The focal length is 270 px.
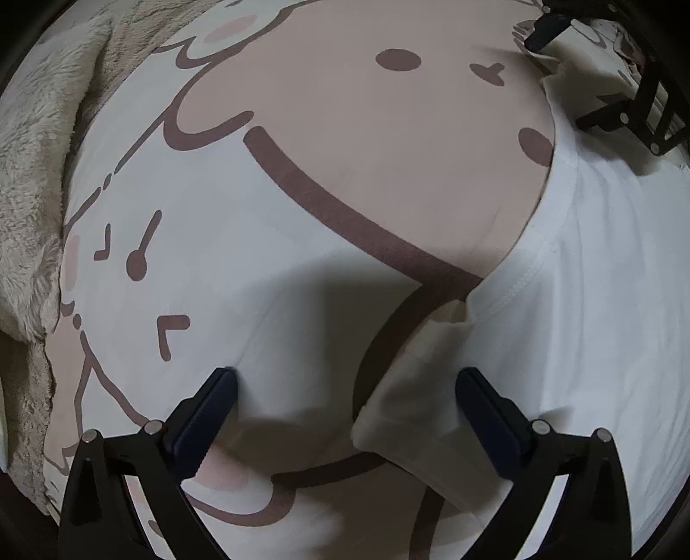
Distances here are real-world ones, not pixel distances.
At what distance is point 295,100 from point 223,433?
0.516 feet

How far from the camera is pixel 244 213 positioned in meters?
0.100

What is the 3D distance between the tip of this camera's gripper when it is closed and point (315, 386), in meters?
0.038

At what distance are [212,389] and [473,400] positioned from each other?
0.091 m

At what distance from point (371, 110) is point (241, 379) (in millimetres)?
125

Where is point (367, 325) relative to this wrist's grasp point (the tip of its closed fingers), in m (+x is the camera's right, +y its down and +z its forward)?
(0.009, -0.025, -0.039)

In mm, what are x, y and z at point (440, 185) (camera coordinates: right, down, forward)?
(36, -41, 88)

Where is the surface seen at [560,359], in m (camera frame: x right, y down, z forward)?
(0.085, 0.025, 0.075)

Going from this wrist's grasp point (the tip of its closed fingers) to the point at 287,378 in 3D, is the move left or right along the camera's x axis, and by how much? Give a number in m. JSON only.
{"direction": "left", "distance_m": 0.021}

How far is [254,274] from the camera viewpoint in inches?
3.88

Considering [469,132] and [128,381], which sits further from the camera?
[128,381]

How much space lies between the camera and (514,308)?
80 mm

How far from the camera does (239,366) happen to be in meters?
0.099

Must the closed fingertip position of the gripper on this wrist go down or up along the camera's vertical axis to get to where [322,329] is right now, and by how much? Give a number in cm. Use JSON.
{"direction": "up", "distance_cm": 2.3}

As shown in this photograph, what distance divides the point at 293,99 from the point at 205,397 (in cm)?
13.3

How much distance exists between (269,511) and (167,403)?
74 millimetres

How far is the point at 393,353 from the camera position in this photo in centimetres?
9.1

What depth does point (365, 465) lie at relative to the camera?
9.0cm

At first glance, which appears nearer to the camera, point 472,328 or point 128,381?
point 472,328

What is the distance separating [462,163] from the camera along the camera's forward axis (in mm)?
87

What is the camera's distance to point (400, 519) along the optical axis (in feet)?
0.280

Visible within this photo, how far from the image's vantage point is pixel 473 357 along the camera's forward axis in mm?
83

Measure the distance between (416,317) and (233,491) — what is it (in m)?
0.121

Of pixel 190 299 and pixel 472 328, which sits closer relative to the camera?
pixel 472 328

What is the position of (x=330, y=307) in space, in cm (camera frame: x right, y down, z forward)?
(-0.4, 0.4, 9.4)
